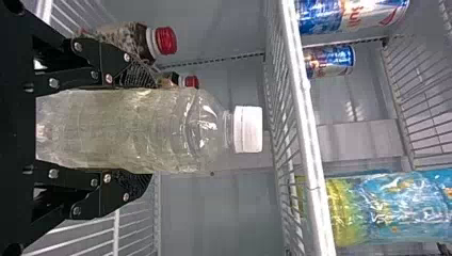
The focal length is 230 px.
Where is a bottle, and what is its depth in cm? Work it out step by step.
Pixel: (143, 130)
Edges: (149, 90), (149, 172)
Apparent span = 172 - 90 = 82 px
True span ≈ 5.3 cm
Depth = focal length · true span / apparent span = 230 · 5.3 / 82 = 14.9 cm
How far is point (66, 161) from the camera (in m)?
0.14
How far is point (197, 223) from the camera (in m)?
0.53
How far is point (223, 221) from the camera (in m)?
0.53
